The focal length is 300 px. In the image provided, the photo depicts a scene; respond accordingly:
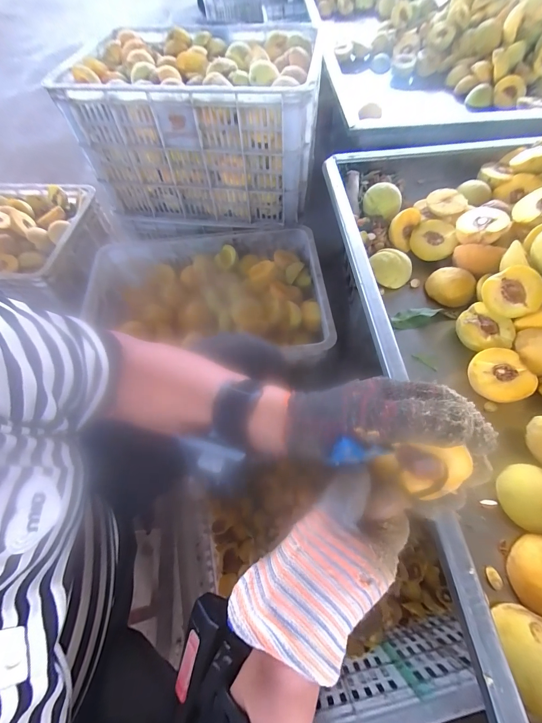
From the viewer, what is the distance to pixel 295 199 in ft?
2.39

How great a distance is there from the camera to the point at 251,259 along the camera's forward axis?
30.72 inches

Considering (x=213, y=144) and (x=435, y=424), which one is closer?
(x=435, y=424)

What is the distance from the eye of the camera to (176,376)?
10.82 inches

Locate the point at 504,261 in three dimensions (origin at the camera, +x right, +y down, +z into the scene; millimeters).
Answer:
(329, -141, 426)

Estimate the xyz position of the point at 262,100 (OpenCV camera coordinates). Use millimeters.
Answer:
(-15, -486, 558)

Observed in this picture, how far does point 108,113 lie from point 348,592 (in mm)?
871

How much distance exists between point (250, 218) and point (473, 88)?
2.230 ft

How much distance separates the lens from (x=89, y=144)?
679 millimetres

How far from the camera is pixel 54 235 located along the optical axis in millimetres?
819

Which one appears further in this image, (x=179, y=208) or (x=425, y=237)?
(x=179, y=208)

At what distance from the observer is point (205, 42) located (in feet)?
2.36

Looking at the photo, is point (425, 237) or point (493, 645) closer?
point (493, 645)

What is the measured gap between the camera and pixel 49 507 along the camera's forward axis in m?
0.22

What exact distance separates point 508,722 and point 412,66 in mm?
1360

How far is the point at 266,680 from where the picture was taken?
0.18 meters

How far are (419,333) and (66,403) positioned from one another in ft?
1.43

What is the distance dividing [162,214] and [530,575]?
96.2 centimetres

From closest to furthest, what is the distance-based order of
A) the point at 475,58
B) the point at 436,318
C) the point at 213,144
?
the point at 436,318
the point at 213,144
the point at 475,58

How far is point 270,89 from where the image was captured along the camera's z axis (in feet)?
1.81

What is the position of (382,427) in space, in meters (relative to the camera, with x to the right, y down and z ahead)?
(0.072, 0.043, 0.196)

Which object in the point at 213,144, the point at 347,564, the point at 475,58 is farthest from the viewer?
the point at 475,58

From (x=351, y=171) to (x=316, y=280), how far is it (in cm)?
21.9
